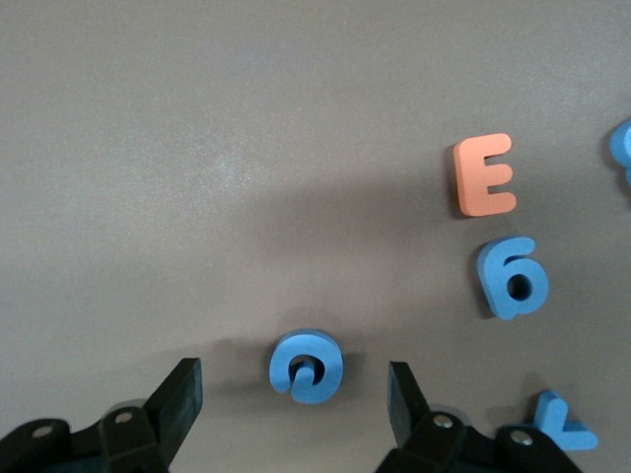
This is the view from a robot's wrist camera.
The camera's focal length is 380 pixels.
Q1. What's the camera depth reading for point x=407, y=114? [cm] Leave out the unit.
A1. 15.8

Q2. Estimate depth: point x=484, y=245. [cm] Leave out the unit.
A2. 16.4

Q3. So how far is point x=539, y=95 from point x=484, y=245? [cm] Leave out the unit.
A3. 6.6

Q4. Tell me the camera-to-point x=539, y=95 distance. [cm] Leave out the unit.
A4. 15.6

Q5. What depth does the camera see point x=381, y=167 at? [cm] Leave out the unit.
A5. 16.1

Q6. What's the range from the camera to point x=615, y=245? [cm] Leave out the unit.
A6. 16.2

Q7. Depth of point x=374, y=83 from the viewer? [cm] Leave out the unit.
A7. 15.7

